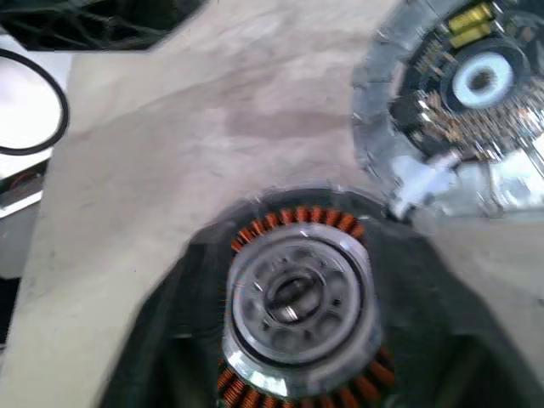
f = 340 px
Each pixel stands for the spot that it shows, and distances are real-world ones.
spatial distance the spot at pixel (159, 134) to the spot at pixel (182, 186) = 53 millimeters
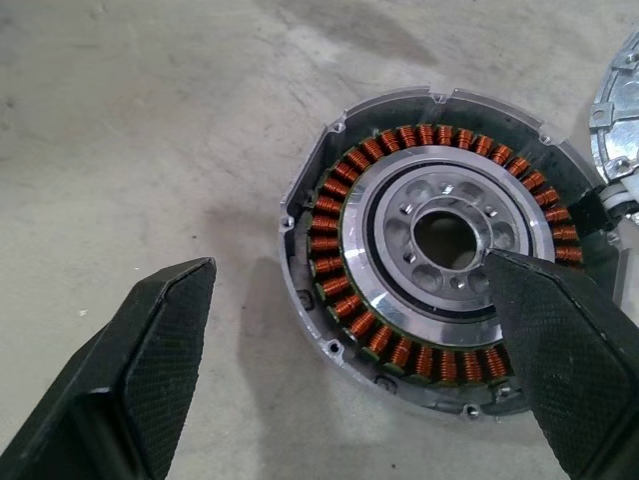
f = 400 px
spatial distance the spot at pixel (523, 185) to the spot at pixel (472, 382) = 59 millimeters
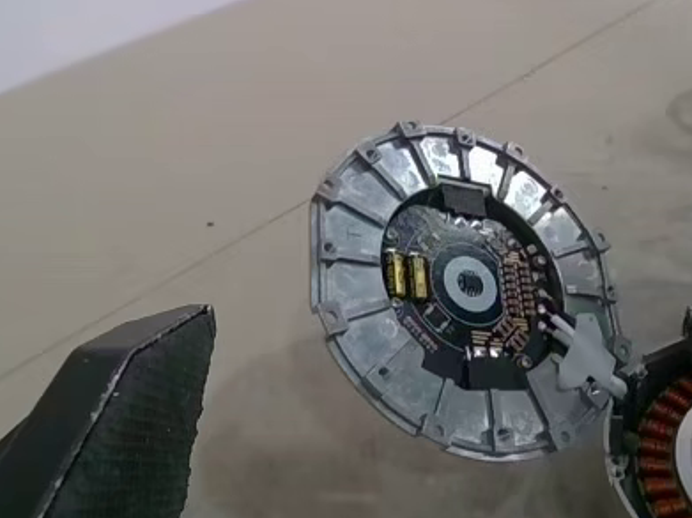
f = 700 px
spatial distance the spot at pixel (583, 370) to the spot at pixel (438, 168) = 45 millimeters
